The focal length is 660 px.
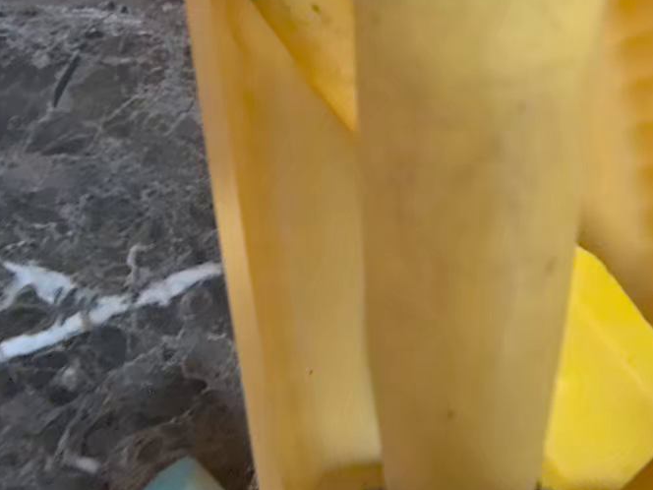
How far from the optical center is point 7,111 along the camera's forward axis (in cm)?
22.7

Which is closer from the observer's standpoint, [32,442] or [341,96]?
[341,96]

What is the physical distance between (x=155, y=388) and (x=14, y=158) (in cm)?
8.1

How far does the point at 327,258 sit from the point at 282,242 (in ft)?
0.055

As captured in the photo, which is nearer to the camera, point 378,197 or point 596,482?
point 378,197

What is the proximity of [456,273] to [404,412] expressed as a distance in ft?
0.059

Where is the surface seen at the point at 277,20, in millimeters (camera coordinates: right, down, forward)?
(-13, -61, 192)

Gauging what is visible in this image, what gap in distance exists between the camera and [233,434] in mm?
244

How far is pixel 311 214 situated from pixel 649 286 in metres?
0.131

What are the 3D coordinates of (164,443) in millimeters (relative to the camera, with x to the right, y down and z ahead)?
(-49, 59, 243)

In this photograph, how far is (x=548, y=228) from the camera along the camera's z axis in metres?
0.059

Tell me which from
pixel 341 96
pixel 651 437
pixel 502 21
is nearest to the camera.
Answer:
pixel 502 21

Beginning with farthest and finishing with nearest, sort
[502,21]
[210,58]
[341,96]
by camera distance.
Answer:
[341,96]
[210,58]
[502,21]

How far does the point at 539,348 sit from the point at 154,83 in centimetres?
19.1

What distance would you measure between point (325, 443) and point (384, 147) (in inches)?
7.46

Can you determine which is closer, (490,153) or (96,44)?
(490,153)

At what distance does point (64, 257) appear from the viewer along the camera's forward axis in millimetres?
233

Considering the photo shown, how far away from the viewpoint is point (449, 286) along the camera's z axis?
0.062 metres

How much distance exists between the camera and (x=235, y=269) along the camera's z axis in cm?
17.1

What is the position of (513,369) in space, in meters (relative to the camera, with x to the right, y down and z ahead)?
(0.019, 0.011, 0.065)

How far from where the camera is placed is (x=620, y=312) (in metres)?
0.221

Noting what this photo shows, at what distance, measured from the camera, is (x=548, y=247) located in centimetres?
6.0

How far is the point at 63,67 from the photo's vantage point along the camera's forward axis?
0.227 metres
